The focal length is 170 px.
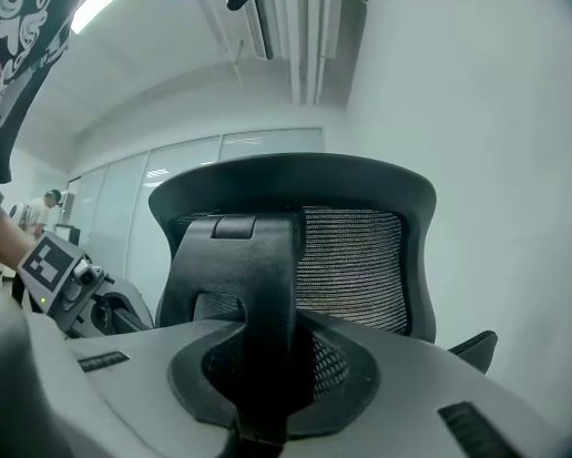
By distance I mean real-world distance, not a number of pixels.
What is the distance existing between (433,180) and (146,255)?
7.489ft

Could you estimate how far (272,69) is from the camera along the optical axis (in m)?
1.669

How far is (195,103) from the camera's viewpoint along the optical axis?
1.714 meters

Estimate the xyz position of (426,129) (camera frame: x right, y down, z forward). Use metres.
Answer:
(0.562, -0.388, 0.490)

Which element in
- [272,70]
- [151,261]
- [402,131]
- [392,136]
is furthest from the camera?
[272,70]

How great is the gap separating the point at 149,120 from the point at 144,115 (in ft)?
0.775

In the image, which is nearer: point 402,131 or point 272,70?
point 402,131

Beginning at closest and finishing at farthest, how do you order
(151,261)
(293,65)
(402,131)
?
1. (402,131)
2. (293,65)
3. (151,261)

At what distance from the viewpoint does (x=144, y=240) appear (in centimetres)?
148.1

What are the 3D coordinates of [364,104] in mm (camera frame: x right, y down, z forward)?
(606, -942, 1032)

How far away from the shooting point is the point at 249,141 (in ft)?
5.071

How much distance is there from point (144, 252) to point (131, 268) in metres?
0.303

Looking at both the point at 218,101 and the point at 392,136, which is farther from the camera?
the point at 218,101

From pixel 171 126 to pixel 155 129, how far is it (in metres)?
0.316

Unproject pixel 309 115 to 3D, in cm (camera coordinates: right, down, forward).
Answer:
(25.4, -117.1, 152.3)

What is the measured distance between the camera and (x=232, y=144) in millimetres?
1560

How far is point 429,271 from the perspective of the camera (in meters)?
0.541

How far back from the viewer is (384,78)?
0.684m

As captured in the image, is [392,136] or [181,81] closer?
[392,136]

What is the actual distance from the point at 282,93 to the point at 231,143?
85.6 centimetres

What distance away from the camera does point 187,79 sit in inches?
69.80

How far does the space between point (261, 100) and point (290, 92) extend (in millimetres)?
358

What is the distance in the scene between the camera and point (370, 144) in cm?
103.0
